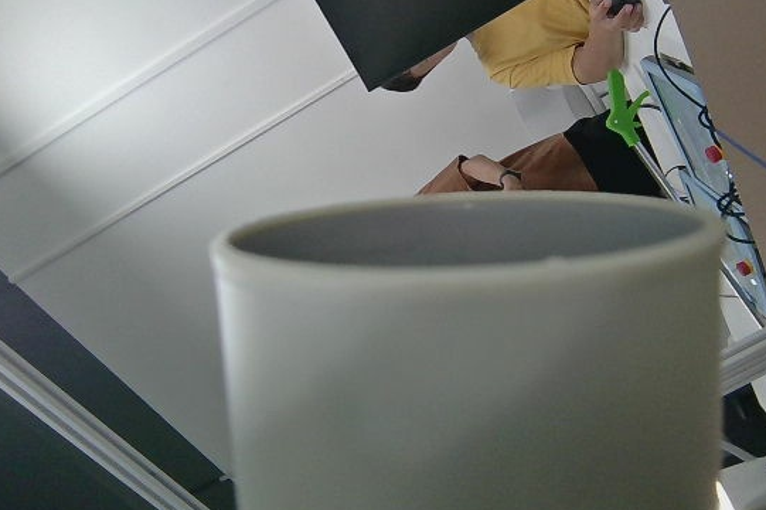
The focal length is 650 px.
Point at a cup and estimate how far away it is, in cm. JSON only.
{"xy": [443, 356], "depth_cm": 9.7}
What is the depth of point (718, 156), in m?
1.07
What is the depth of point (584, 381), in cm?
10.0
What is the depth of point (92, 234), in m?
2.81
